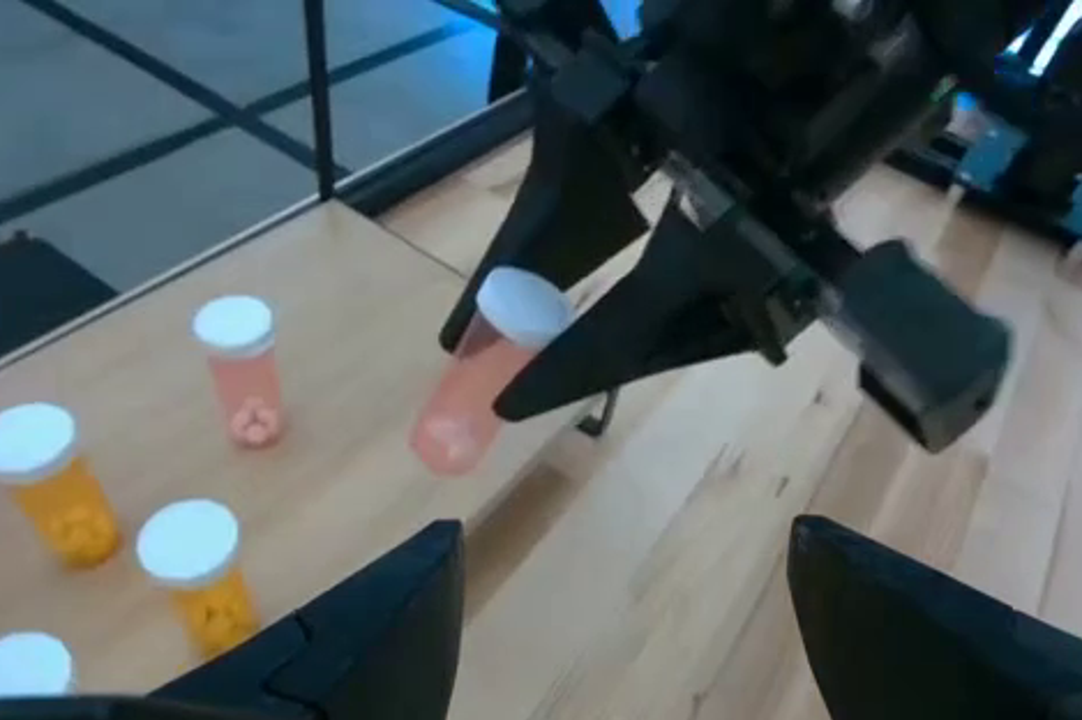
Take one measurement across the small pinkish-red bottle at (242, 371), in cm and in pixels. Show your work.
Physical size ≈ 2.2 cm
Endpoints: (213, 376), (274, 367)
Size in the image = √((274 − 213)² + (376 − 367)²) = 62 px
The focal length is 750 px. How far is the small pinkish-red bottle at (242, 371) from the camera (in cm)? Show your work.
Distance from the camera = focal length × physical size ÷ size in the image = 750 × 2.2 ÷ 62 = 26.6 cm
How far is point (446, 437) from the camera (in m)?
0.22
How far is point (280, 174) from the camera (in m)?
1.91
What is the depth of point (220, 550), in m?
0.21
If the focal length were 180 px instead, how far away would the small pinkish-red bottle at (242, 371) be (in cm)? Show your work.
Distance from the camera = focal length × physical size ÷ size in the image = 180 × 2.2 ÷ 62 = 6.4 cm
